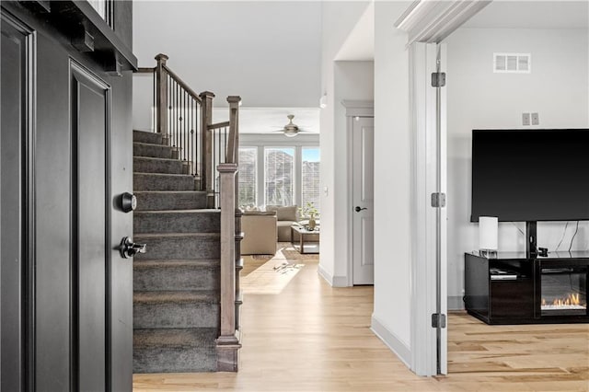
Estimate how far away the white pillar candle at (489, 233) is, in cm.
423.8
